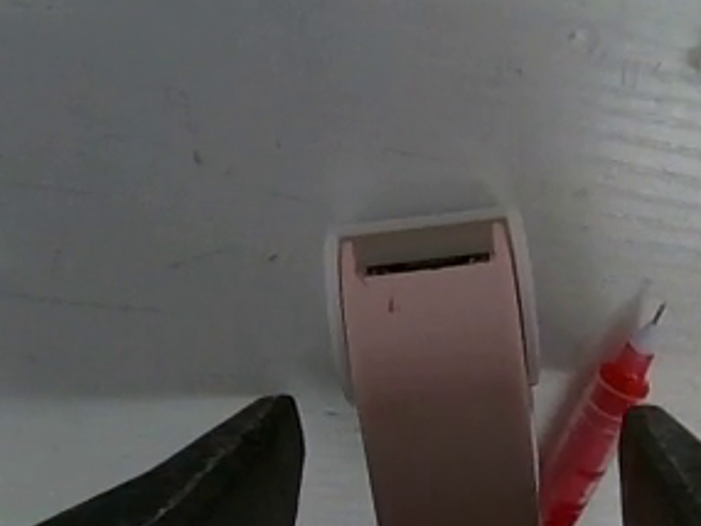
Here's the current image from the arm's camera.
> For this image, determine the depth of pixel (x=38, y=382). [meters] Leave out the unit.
0.162
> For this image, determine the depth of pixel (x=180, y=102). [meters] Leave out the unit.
0.139
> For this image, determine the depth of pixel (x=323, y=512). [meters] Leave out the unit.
0.174
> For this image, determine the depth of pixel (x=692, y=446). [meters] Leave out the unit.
0.115
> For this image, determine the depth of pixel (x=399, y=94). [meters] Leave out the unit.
0.137
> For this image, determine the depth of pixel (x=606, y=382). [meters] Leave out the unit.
0.153
